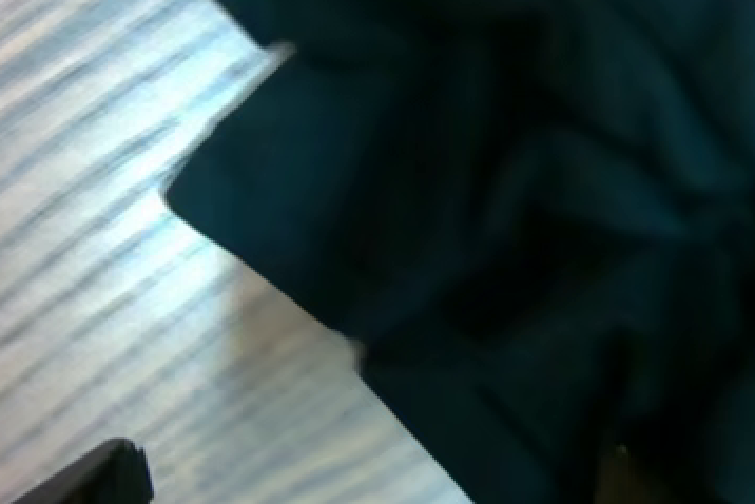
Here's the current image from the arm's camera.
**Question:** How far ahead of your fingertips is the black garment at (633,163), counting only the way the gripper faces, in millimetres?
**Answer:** 76

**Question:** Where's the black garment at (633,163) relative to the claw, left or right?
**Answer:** right

